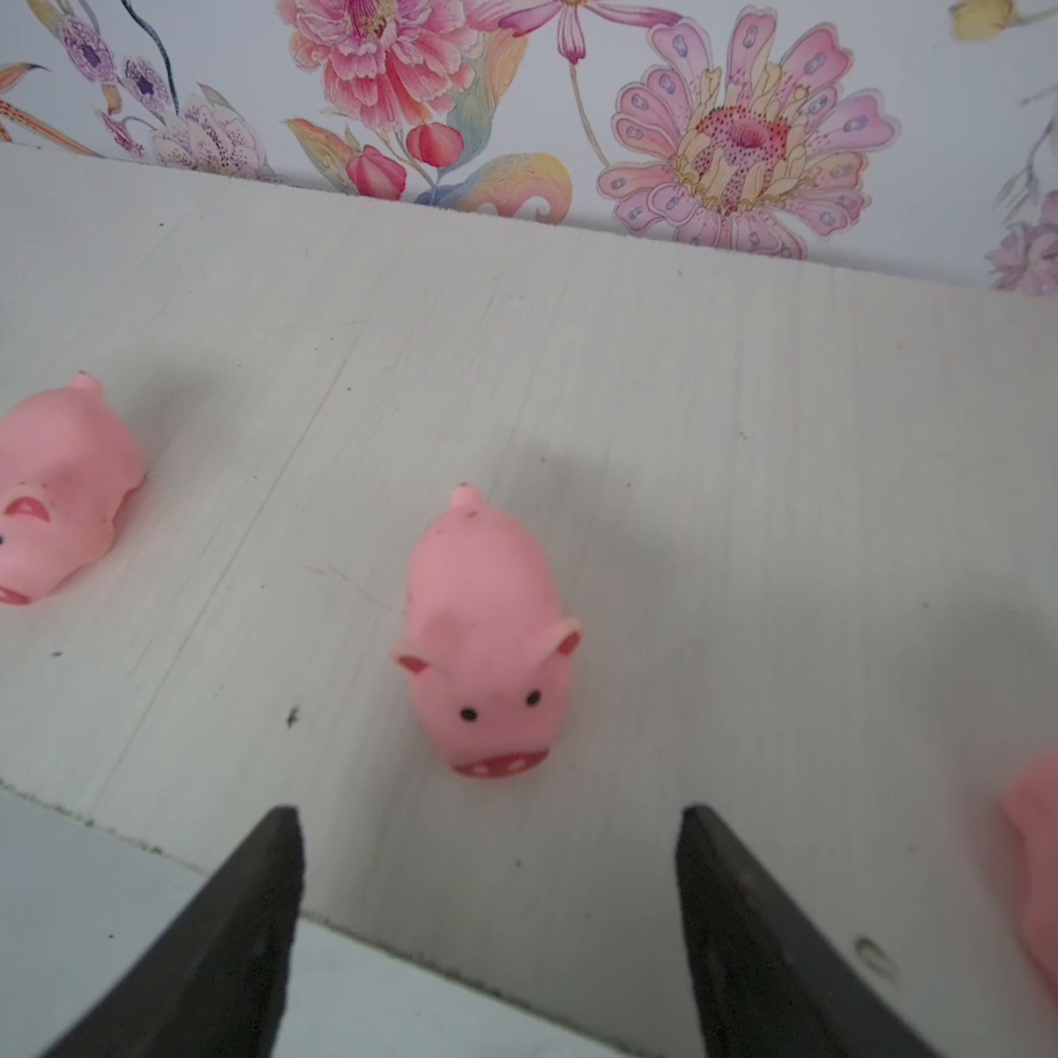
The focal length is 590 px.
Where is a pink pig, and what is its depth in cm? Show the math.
Position in the image: (33, 497)
Opposite edges: (1, 419), (75, 571)
Size in pixels = sqrt((75 - 1)^2 + (571 - 419)^2) = 169 px
Physical size: about 3.6 cm
Depth = focal length * physical size / size in pixels = 590 * 3.6 / 169 = 12.6 cm
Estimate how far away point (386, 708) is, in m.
0.121
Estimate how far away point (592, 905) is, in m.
0.102
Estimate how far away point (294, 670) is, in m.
0.127
